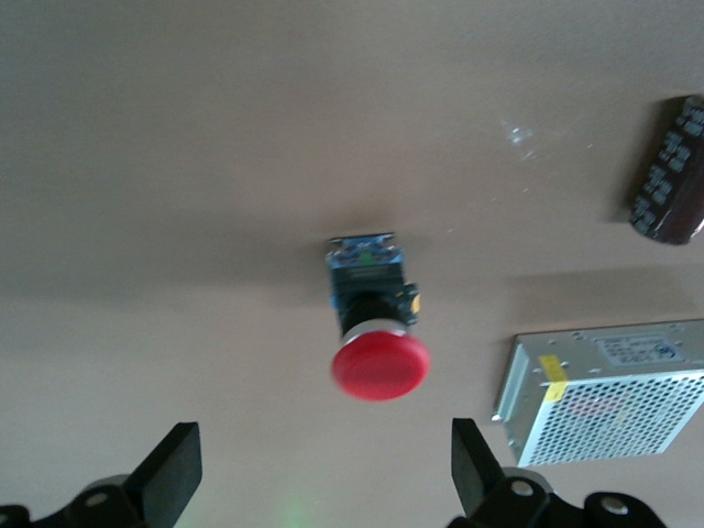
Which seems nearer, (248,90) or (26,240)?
(248,90)

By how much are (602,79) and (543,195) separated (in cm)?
5.5

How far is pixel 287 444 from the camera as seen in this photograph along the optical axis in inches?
13.05

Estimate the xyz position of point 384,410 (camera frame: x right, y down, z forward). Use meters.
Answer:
(0.021, 0.104, 0.313)

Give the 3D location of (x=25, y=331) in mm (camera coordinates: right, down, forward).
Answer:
(-186, 36, 239)

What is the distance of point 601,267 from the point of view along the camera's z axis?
0.24 meters

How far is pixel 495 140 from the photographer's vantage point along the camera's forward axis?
0.19 m

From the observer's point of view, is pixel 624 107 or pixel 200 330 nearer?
pixel 624 107

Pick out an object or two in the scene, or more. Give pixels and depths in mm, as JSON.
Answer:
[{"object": "power supply", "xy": [606, 391], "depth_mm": 250}, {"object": "red button", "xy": [380, 363], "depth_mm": 163}, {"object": "cylinder", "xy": [671, 172], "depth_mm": 188}]

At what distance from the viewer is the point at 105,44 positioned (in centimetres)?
15.5

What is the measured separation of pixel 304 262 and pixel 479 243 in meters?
0.09

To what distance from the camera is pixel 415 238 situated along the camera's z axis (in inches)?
8.64

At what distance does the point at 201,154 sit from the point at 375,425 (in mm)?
233

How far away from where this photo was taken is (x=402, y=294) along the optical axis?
0.19 m

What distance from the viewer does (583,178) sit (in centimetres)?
20.5

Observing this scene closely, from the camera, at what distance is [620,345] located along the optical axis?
261 millimetres

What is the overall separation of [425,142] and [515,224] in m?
0.07

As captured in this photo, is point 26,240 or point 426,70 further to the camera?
point 26,240
